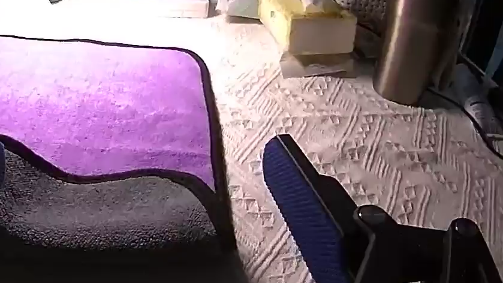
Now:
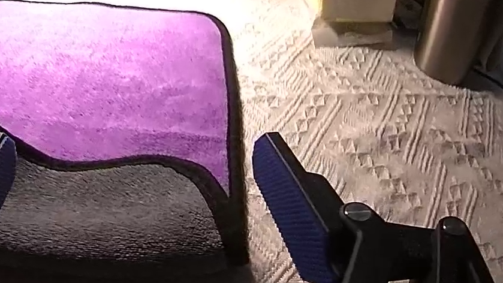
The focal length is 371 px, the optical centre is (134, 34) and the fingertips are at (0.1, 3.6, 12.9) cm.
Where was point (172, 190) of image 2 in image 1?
[170, 195]
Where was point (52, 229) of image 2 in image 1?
[77, 227]
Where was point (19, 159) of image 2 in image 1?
[41, 173]
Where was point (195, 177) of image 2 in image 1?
[189, 184]
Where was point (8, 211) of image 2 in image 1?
[37, 216]
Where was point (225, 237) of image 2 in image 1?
[217, 228]
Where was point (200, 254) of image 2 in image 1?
[199, 240]
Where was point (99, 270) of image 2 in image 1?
[118, 258]
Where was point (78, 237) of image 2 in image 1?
[100, 232]
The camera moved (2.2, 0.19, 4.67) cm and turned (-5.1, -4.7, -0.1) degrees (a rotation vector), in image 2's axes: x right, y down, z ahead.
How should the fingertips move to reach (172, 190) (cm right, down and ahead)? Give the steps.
Match in image 1: (170, 195)
Lens distortion: too large to triangulate
Depth ≈ 18.4 cm
Right of the camera ≈ 2.0 cm
Down from the camera ≈ 8.3 cm
From the fingertips = (right, down, depth) - fingertips = (2.0, 8.3, 18.4) - (0.1, 3.6, 12.9) = (1.9, 4.7, 5.5) cm
Between the fingers? no
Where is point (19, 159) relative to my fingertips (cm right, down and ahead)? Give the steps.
Match in image 1: (41, 173)
Lens distortion: noticeable, but triangulation still works here
With the camera's turn undone = (41, 173) rotated by (5.1, 4.7, 0.1) degrees = (75, 134)
Parallax in x = 75 - 19 = 56 px
Pixels from centre = 75 - 134 = -59 px
Depth = (focal length · move right - pixels from centre · move ahead) / parallax = (371 · 2.2 - (-59) · 4.67) / 56 = (816.2 - (-275.53)) / 56 = 1091.73 / 56 = 19.5 cm
Right of the camera ≈ -6.5 cm
Down from the camera ≈ 7.1 cm
From the fingertips = (right, down, depth) - fingertips = (-6.5, 7.1, 19.5) - (0.1, 3.6, 12.9) = (-6.6, 3.5, 6.6) cm
Between the fingers? no
